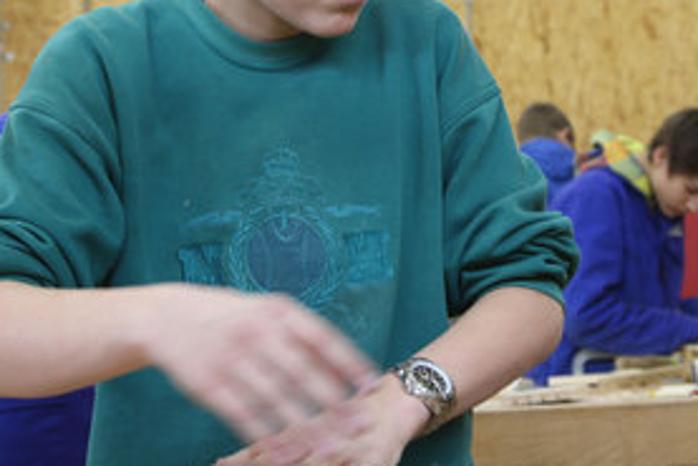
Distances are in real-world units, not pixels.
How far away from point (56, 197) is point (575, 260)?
58cm

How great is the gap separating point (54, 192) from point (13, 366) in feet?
0.66

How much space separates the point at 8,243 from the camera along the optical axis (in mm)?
1401

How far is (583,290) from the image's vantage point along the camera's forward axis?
529 centimetres

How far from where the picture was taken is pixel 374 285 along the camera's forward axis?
160 cm

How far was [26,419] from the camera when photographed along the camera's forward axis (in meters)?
2.16

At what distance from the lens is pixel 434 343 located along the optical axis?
59.8 inches

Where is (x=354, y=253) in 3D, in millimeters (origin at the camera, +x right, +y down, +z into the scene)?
(6, 21, 1602)

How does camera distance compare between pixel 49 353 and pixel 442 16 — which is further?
pixel 442 16

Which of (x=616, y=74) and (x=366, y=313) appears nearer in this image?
(x=366, y=313)

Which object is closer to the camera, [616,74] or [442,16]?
[442,16]

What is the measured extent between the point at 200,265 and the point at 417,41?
374 millimetres

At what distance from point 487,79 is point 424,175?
17cm

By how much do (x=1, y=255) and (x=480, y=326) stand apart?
48 centimetres

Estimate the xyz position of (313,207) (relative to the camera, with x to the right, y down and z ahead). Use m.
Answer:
(-0.04, -0.03, 1.60)

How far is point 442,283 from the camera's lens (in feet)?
5.46

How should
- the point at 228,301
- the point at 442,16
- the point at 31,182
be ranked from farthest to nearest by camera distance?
the point at 442,16 > the point at 31,182 > the point at 228,301

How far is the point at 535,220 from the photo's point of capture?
163 cm

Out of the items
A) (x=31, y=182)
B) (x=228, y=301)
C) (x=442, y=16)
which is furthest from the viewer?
(x=442, y=16)

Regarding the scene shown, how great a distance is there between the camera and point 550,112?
23.0 ft

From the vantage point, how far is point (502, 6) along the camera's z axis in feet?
32.3

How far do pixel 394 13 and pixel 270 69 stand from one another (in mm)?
182

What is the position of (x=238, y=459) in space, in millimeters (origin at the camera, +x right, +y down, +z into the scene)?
(-97, 200, 1335)
